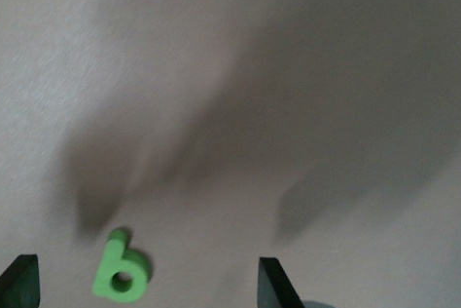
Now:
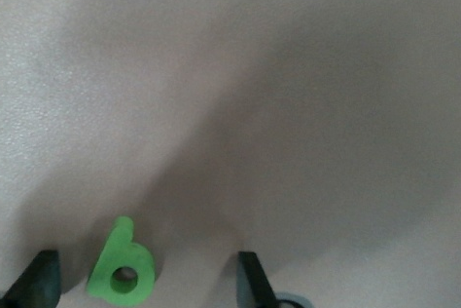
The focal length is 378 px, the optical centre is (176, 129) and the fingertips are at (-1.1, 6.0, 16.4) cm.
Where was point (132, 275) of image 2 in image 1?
[128, 277]
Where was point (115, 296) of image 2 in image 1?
[114, 295]
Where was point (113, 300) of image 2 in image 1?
[113, 298]
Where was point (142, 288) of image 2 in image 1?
[137, 287]
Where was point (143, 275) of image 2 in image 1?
[137, 277]
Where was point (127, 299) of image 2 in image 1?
[126, 297]
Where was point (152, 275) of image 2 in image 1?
[145, 277]
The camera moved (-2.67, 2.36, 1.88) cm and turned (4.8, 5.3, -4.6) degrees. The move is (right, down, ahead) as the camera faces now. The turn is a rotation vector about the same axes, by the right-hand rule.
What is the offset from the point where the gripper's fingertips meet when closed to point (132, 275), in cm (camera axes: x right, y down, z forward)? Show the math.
Match in image 1: (128, 277)
Lens distortion: small
Without the rotation = (128, 277) rotated by (-4.8, -5.3, 4.6) degrees = (76, 312)
Shift in x = 76 - 132 = -56 px
Pixels from centre = 76 - 176 = -100 px
Depth = (focal length * move right - pixels from centre * move ahead) / shift = (378 * (-2.67) - (-100) * 1.88) / (-56) = (-1009.26 - (-188)) / (-56) = -821.26 / (-56) = 14.7 cm
Right of the camera = (x - centre x) * depth / focal length = (132 - 176) * 14.7 / 378 = -1.7 cm
Down from the camera = (y - centre y) * depth / focal length = (275 - 129) * 14.7 / 378 = 5.7 cm
From the fingertips = (right, down, depth) - fingertips = (-1.7, 5.7, 14.7) - (-1.1, 6.0, 16.4) = (-0.6, -0.3, -1.7) cm
Between the fingers? yes
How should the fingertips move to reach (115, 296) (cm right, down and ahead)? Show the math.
Match in image 1: (114, 295)
Lens distortion: small
Without the rotation = (114, 295) rotated by (-4.8, -5.3, 4.6) degrees = (59, 331)
Shift in x = 59 - 115 = -56 px
Pixels from centre = 59 - 176 = -117 px
Depth = (focal length * move right - pixels from centre * move ahead) / shift = (378 * (-2.67) - (-117) * 1.88) / (-56) = (-1009.26 - (-219.96)) / (-56) = -789.3 / (-56) = 14.1 cm
Right of the camera = (x - centre x) * depth / focal length = (115 - 176) * 14.1 / 378 = -2.3 cm
Down from the camera = (y - centre y) * depth / focal length = (296 - 129) * 14.1 / 378 = 6.2 cm
From the fingertips = (right, down, depth) - fingertips = (-2.3, 6.2, 14.1) - (-1.1, 6.0, 16.4) = (-1.2, 0.2, -2.3) cm
Between the fingers? yes
